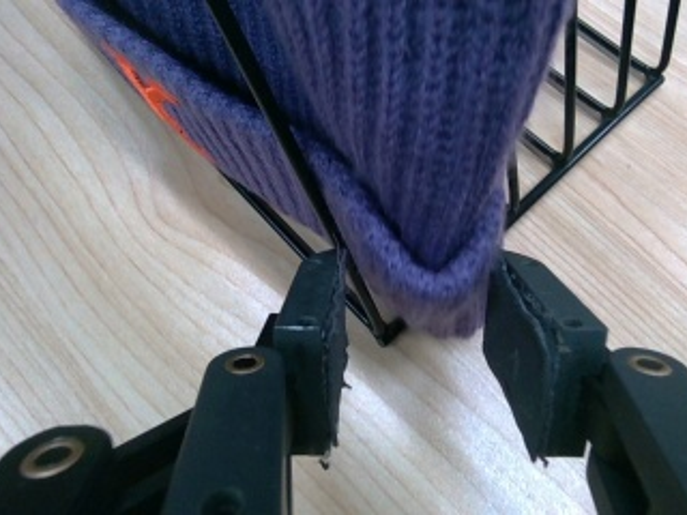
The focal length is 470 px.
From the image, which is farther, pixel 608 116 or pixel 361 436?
pixel 608 116

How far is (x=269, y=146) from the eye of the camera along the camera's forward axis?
0.109m

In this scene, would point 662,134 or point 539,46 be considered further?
point 662,134

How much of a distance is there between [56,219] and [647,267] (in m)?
0.204

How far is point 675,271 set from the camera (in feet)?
0.499

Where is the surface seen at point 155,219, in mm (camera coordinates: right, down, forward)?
(-65, -13, 166)

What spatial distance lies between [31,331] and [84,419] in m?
0.035

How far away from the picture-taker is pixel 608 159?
0.169 m

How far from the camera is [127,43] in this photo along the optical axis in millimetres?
130

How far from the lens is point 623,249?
0.156m

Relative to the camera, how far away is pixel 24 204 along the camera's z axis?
0.560ft

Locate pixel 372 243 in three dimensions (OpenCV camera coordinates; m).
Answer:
(0.005, -0.002, 0.083)

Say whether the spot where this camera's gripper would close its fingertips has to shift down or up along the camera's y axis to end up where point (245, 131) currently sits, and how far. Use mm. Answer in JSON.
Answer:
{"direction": "up", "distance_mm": 36}

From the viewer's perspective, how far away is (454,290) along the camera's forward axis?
0.080 m

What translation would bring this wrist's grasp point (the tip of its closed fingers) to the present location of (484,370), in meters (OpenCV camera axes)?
(0.027, 0.029, 0.031)

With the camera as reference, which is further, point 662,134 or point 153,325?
point 662,134

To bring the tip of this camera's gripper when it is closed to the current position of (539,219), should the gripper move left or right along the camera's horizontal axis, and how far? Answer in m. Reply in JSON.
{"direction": "right", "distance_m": 0.053}

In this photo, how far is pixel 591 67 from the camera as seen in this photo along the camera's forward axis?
18.5cm

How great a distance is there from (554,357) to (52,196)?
0.570 feet

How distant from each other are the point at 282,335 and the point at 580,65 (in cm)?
18.4

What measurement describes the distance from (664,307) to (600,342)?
0.360 feet

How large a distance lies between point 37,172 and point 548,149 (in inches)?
7.34

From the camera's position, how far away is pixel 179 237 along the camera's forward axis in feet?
0.537

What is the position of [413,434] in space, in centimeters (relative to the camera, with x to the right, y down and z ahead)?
(2.1, 5.2, 13.7)

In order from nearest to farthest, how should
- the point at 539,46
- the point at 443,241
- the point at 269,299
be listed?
the point at 539,46, the point at 443,241, the point at 269,299

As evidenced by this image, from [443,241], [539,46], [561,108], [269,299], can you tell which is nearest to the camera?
[539,46]

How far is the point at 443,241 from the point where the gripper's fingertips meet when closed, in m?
0.037
